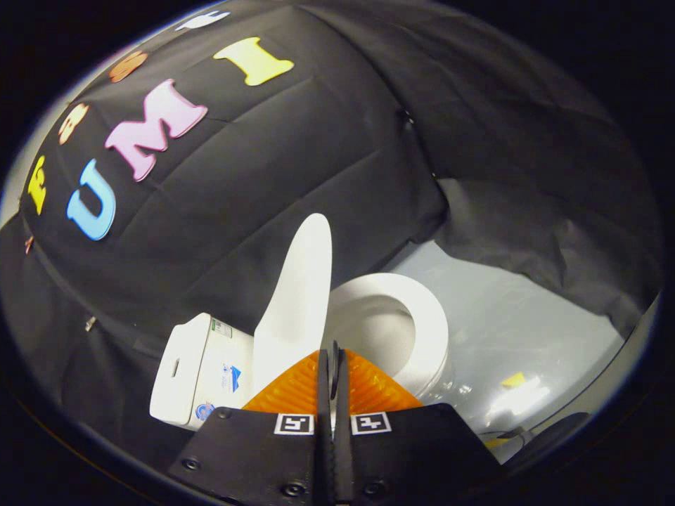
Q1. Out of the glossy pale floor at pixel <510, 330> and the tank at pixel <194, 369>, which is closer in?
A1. the tank

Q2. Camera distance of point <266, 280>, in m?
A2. 0.843 metres

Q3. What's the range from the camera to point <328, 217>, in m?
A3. 0.766 metres

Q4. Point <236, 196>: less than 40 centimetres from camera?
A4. no

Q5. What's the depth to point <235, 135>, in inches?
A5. 21.2 inches

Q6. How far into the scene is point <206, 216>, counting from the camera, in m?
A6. 0.647 metres

